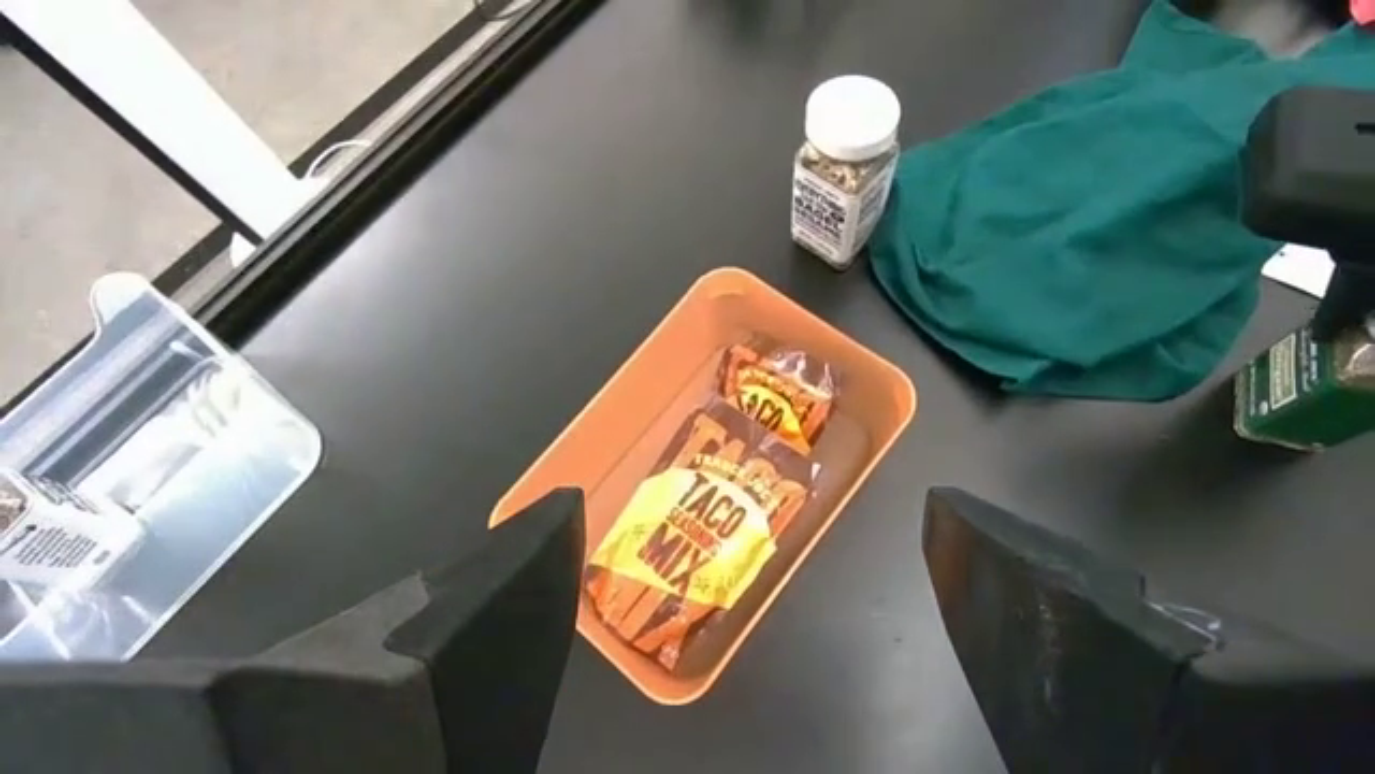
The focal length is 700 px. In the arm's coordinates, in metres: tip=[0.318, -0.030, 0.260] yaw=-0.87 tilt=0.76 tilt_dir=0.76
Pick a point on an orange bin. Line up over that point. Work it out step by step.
Orange bin: at (598, 459)
Where the gripper would land: (747, 633)
Gap right in the image ≈ -0.075 m
Gap up in the image ≈ 0.089 m
Image right, in the arm's axes = (cos(yaw), sin(yaw)) = (cos(-0.87), sin(-0.87)) = (0.645, -0.764)
Image up, in the arm's axes = (-sin(yaw), cos(yaw)) = (0.764, 0.645)
Move = gap right × image right + gap up × image up = -0.075 × (0.645, -0.764) + 0.089 × (0.764, 0.645) = (0.020, 0.115) m
Target = tip + move = (0.318, -0.030) + (0.020, 0.115) = (0.338, 0.085) m
Length of the move = √(0.020² + 0.115²) = 0.117 m
Lined up to begin with (within 0.02 m)? 0.117 ≥ 0.02, so no
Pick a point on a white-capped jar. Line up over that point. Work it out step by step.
White-capped jar: at (847, 158)
Where the gripper would land: (747, 633)
Gap right in the image ≈ 0.057 m
Gap up in the image ≈ 0.220 m
Image right, in the arm's axes = (cos(yaw), sin(yaw)) = (cos(-0.87), sin(-0.87)) = (0.645, -0.764)
Image up, in the arm's axes = (-sin(yaw), cos(yaw)) = (0.764, 0.645)
Move = gap right × image right + gap up × image up = 0.057 × (0.645, -0.764) + 0.220 × (0.764, 0.645) = (0.205, 0.098) m
Target = tip + move = (0.318, -0.030) + (0.205, 0.098) = (0.523, 0.068) m
Length of the move = √(0.205² + 0.098²) = 0.227 m
Lined up to begin with (within 0.02 m)? 0.227 ≥ 0.02, so no
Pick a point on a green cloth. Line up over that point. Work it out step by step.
Green cloth: at (1066, 254)
Where the gripper would land: (747, 633)
Gap right in the image ≈ 0.181 m
Gap up in the image ≈ 0.194 m
Image right, in the arm's axes = (cos(yaw), sin(yaw)) = (cos(-0.87), sin(-0.87)) = (0.645, -0.764)
Image up, in the arm's axes = (-sin(yaw), cos(yaw)) = (0.764, 0.645)
Move = gap right × image right + gap up × image up = 0.181 × (0.645, -0.764) + 0.194 × (0.764, 0.645) = (0.265, -0.013) m
Target = tip + move = (0.318, -0.030) + (0.265, -0.013) = (0.583, -0.043) m
Length of the move = √(0.265² + (-0.013)²) = 0.265 m
Lined up to begin with (within 0.02 m)? 0.265 ≥ 0.02, so no
